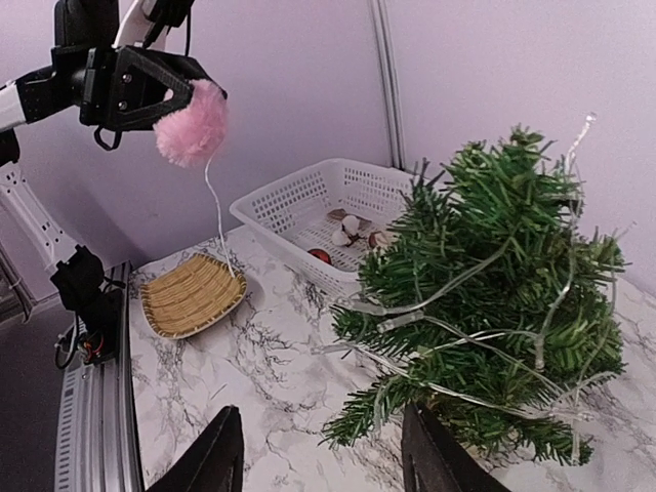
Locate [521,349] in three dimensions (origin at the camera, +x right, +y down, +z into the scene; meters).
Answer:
(0.103, 0.054, 0.154)

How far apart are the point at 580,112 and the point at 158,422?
73.4 centimetres

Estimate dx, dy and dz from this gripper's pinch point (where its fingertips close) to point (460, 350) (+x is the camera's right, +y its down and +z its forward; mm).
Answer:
(70, 2, 69)

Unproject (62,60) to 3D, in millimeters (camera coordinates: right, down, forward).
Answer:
(-260, -184, 258)

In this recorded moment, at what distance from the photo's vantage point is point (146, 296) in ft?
1.84

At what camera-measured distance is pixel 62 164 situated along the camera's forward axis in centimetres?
59.9

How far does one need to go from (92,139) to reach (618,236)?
98.1cm

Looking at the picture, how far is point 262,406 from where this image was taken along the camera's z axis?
1.252 feet

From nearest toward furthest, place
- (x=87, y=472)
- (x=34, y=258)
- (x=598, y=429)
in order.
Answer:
(x=598, y=429), (x=87, y=472), (x=34, y=258)

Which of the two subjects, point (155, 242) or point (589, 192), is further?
point (155, 242)

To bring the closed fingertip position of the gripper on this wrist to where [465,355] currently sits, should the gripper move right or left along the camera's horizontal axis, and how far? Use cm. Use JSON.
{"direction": "right", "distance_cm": 7.2}

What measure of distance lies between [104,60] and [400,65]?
2.358 feet

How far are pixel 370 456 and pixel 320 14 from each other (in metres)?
0.84

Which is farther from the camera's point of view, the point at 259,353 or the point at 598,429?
the point at 259,353

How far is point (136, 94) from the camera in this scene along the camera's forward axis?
0.23 metres

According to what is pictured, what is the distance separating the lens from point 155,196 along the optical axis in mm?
725

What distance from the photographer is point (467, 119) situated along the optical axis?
64.4 cm

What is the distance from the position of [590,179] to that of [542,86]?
0.17 meters

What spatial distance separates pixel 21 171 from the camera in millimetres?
419

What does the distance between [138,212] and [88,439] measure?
1.655ft

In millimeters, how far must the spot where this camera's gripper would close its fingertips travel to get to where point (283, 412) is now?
315

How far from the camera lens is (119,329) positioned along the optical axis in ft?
1.77

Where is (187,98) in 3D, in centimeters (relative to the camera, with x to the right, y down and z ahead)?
(-8.6, -9.4, 20.7)

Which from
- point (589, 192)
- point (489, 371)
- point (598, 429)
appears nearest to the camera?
point (489, 371)

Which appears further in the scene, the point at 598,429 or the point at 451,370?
the point at 598,429

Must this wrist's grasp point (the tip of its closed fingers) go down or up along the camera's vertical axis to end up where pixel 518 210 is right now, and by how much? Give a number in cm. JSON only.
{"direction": "up", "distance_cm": 6.7}

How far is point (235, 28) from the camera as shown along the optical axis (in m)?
0.64
